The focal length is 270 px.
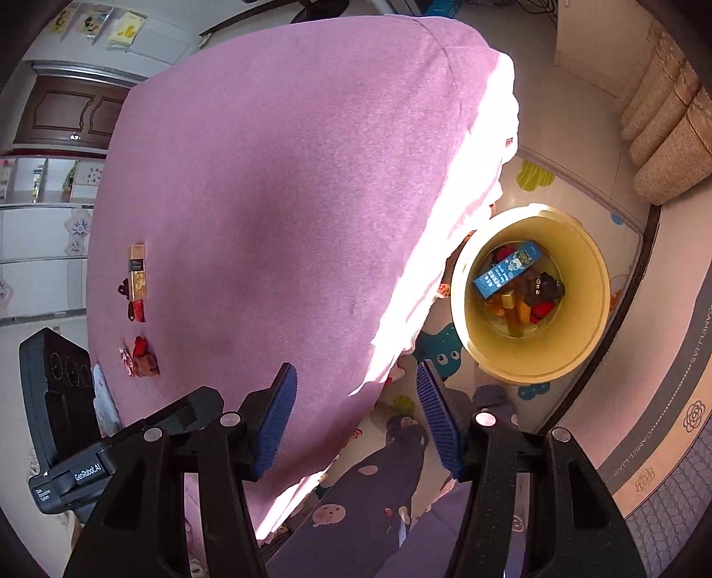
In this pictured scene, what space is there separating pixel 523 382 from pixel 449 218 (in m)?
0.299

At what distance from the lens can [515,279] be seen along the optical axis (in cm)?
54.3

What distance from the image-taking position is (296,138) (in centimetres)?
24.0

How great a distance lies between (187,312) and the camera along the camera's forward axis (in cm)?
37.6

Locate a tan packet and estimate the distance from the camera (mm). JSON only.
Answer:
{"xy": [138, 271], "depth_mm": 454}

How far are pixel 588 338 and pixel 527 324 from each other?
0.239 metres

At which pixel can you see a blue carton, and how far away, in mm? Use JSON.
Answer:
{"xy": [507, 269], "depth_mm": 528}

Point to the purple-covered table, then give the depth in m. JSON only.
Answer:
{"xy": [276, 186], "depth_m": 0.253}

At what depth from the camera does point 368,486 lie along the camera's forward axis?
0.474 meters

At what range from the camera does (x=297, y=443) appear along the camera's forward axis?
1.046 feet

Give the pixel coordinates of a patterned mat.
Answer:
(668, 400)

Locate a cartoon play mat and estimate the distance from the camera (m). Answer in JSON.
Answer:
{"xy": [445, 351], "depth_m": 0.692}

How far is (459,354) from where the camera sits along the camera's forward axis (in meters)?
0.678

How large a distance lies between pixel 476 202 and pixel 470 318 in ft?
0.889

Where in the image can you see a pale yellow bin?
[592,284]

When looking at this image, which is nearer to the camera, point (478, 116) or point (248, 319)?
point (478, 116)

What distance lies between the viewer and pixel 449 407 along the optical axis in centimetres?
8.4

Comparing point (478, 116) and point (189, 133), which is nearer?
point (478, 116)

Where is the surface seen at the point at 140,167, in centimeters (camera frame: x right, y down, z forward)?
(-58.2, -35.5, 50.4)

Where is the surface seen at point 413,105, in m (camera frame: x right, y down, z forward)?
(0.050, -0.168, 0.191)

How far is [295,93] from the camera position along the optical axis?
0.242 meters

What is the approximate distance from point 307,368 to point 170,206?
39.1cm
